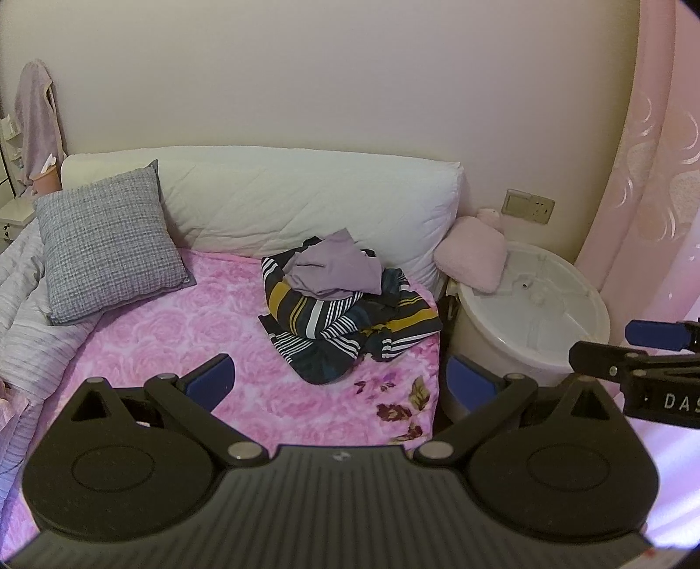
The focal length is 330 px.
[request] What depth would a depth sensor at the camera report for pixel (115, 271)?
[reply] Around 26.7 inches.
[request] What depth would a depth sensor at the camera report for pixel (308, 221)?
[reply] Around 31.9 inches.
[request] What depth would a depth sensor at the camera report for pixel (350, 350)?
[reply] Around 24.7 inches.
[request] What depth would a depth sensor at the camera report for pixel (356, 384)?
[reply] Around 23.7 inches.
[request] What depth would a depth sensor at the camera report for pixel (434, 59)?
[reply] Around 27.5 inches.
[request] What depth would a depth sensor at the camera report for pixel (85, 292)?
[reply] Around 24.5 inches.
